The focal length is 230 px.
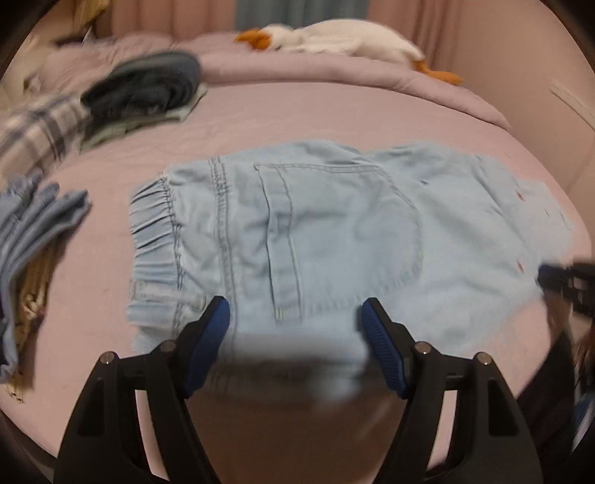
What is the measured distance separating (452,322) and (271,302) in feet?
0.364

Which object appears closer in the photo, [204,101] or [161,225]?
[161,225]

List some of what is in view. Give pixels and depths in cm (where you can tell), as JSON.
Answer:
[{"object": "rumpled pink duvet", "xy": [298, 71], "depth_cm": 43.2}, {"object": "gathered elastic waistband", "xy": [153, 238], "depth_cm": 11.2}, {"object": "white plush goose", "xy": [335, 37]}, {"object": "plaid garment", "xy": [34, 130]}]

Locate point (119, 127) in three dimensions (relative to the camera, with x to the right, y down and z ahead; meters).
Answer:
(-0.296, -0.190, 0.252)

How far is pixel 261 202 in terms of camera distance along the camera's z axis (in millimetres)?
131

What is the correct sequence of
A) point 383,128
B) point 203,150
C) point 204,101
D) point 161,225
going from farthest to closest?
point 204,101 → point 383,128 → point 203,150 → point 161,225

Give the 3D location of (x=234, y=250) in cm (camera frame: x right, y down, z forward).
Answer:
(-3.4, 0.4, 12.0)

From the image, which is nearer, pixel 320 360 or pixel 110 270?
pixel 320 360

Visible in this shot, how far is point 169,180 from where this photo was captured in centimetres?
12.9

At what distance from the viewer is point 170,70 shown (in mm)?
237

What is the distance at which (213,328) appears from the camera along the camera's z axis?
0.285ft

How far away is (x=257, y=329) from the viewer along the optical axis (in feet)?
0.341

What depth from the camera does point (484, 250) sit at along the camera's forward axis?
14.7 cm

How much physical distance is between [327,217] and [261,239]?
0.141ft

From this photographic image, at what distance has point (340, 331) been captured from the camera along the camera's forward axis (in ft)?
0.348

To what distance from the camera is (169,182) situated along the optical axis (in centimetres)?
12.9

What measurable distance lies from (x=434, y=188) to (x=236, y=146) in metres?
0.206

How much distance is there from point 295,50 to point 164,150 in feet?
1.673
